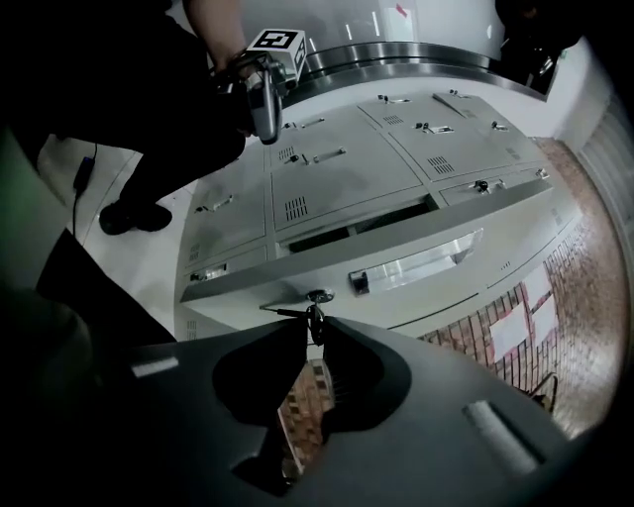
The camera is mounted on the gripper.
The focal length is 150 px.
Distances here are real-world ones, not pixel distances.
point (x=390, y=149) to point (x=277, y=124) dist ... 39 cm
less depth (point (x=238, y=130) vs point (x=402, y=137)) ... point (x=238, y=130)
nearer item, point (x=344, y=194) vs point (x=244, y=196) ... point (x=344, y=194)
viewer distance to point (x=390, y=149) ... 39 cm
